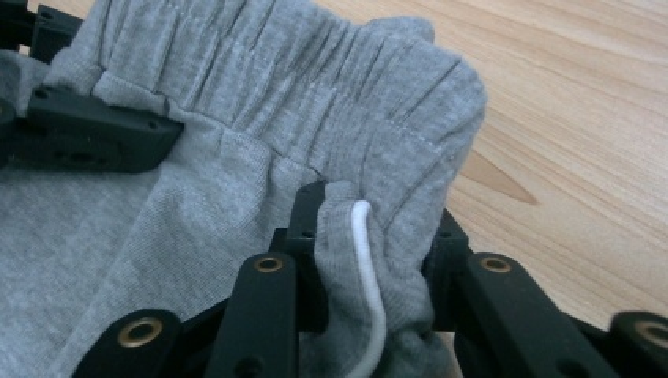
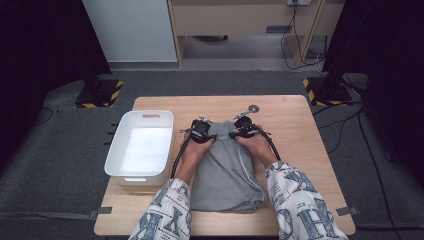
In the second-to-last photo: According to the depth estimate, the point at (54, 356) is 8.6 cm from the camera.
